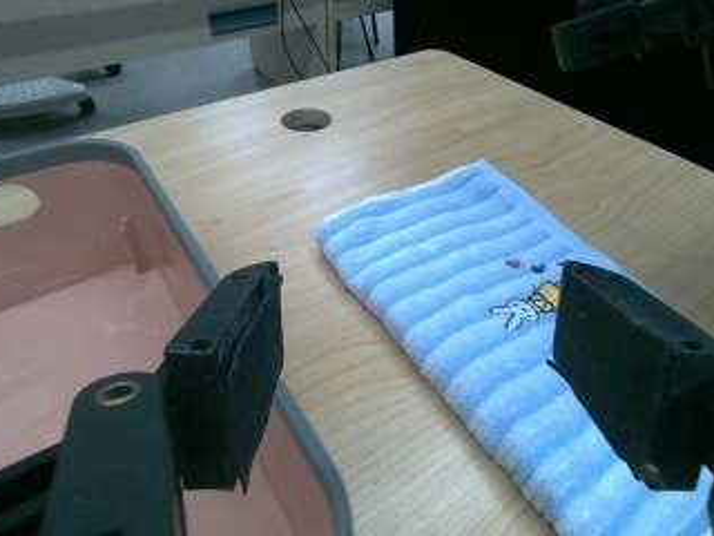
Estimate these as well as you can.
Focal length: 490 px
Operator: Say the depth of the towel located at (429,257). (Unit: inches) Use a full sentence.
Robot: The towel located at (429,257) appears at a camera distance of 12.1in.
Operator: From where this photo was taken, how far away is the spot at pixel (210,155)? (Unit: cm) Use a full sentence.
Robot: Looking through the camera, the spot at pixel (210,155) is about 42.5cm away.
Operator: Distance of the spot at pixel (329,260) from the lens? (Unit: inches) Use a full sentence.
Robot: The range from the camera to the spot at pixel (329,260) is 12.9in.
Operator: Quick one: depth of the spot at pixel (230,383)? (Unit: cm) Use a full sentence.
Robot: The camera sees the spot at pixel (230,383) at a depth of 7.2cm.
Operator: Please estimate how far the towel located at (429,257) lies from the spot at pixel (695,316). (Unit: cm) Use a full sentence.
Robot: The distance from the towel located at (429,257) to the spot at pixel (695,316) is 16.8cm.
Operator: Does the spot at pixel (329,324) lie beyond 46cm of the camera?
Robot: No.
